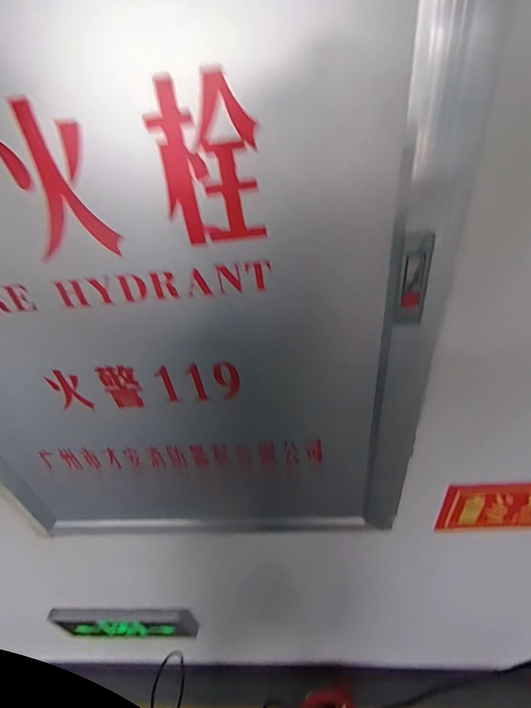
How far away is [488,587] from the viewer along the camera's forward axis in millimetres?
1104

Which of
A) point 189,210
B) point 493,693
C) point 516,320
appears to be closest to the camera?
point 189,210

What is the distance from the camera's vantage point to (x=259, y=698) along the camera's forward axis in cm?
127.2

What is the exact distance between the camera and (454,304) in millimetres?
363

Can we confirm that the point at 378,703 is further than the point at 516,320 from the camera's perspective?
Yes

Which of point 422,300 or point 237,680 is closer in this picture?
point 422,300

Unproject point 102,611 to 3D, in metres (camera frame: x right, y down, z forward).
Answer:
(-0.417, 0.659, 0.963)

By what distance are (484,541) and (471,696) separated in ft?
1.840

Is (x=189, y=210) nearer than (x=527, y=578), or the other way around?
(x=189, y=210)

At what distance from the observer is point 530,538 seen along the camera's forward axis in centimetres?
106.2

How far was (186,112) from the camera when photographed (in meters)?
0.267

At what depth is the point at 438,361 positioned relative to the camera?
1.338 ft

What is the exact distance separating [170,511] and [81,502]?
158 mm

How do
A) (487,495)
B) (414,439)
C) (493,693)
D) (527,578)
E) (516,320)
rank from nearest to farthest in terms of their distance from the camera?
(516,320) → (414,439) → (487,495) → (527,578) → (493,693)

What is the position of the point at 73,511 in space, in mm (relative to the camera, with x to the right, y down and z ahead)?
(-343, 281, 673)

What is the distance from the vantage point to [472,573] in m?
1.116

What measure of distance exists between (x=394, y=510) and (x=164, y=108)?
60.4 centimetres

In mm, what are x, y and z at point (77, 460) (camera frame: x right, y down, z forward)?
(-266, 151, 534)

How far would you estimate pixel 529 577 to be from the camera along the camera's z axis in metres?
1.036

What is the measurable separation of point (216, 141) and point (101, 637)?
124.9cm

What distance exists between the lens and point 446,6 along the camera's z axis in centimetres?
23.2

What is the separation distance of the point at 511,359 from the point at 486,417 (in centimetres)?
9.4

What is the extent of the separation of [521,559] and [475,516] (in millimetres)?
695
